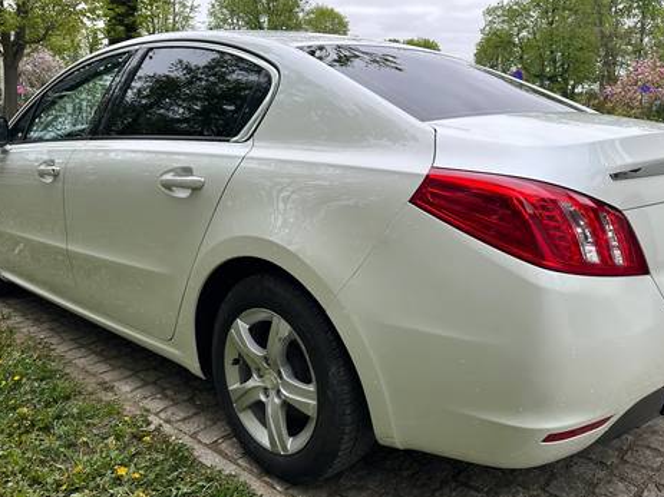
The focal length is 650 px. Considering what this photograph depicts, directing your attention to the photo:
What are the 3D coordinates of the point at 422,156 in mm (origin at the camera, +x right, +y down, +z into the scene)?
(260, -264, 1856)

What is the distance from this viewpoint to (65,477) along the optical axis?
2369 millimetres

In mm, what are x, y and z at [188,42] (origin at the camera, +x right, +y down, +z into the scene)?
(-628, -906, 2870)

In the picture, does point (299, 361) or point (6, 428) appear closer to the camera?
point (299, 361)

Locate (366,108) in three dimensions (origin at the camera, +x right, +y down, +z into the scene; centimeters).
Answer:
(11, -45, 206)

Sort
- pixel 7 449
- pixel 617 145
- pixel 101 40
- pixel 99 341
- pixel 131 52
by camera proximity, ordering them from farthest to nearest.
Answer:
pixel 101 40, pixel 99 341, pixel 131 52, pixel 7 449, pixel 617 145

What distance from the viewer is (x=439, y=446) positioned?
190cm

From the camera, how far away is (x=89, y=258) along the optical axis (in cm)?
310

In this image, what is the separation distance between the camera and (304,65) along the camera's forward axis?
2302mm

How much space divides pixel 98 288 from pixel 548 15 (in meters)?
46.8

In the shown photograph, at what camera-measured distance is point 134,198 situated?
2.72 m

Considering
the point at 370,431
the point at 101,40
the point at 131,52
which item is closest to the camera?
the point at 370,431

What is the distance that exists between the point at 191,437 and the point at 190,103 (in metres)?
1.38

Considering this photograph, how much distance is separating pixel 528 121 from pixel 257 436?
1484 mm

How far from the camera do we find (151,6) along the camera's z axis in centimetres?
846

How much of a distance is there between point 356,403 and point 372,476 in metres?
0.53

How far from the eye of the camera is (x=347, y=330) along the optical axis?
6.39 feet

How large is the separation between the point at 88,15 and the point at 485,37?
146ft

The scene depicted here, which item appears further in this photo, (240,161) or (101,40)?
(101,40)

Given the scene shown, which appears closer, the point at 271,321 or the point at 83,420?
the point at 271,321

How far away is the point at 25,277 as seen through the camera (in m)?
3.85

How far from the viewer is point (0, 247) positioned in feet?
13.2

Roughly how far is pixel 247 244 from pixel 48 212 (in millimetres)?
1666
